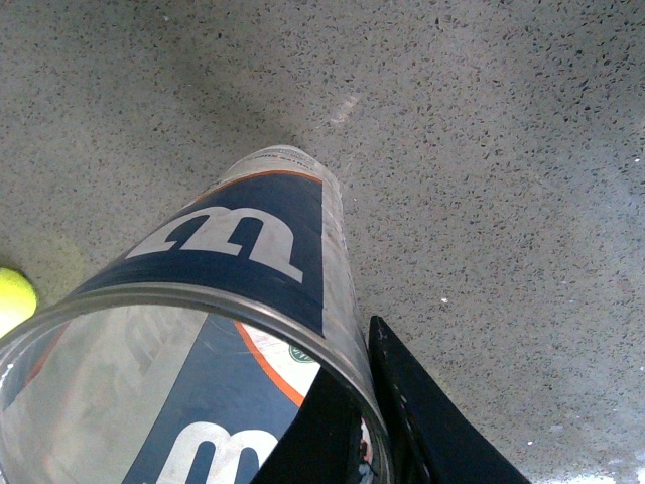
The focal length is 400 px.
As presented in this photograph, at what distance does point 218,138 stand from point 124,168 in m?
0.078

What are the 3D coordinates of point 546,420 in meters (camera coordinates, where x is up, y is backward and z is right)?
(-0.147, -0.340, 0.192)

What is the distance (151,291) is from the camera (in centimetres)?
6.2

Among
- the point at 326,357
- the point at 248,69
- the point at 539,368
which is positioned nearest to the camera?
the point at 326,357

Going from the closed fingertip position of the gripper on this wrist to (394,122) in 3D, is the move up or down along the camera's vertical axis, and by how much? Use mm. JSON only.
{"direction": "up", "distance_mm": 99}

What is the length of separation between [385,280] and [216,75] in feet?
0.596

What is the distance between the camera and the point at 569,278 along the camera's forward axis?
278 millimetres

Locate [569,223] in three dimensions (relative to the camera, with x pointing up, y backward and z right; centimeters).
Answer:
(1.6, -26.0, 16.2)

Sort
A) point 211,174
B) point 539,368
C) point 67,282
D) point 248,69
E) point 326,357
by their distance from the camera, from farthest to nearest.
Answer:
point 67,282 > point 539,368 > point 211,174 > point 248,69 > point 326,357

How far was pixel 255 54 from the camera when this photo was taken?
242mm

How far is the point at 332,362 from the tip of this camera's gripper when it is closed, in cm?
3.6

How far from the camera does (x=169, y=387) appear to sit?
0.403 ft

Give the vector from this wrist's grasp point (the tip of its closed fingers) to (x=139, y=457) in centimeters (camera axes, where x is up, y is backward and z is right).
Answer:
(-3.5, -0.6, -5.8)

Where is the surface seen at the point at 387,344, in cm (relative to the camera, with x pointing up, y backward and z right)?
(-2.0, -8.2, 1.3)

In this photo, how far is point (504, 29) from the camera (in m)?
0.217

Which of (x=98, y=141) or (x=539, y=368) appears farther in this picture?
(x=539, y=368)

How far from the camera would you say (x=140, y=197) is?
11.81 inches

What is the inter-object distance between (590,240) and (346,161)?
0.555ft

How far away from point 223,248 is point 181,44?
22.5 cm

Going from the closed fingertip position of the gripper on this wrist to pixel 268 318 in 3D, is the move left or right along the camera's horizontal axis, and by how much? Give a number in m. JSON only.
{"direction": "left", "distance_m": 0.017}

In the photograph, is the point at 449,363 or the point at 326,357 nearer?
the point at 326,357

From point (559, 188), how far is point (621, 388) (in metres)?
0.183

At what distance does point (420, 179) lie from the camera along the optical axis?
10.31 inches

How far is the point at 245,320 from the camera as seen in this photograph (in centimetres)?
6.2

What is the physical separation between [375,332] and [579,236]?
0.240m

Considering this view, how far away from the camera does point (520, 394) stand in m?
0.331

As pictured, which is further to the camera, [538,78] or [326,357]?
[538,78]
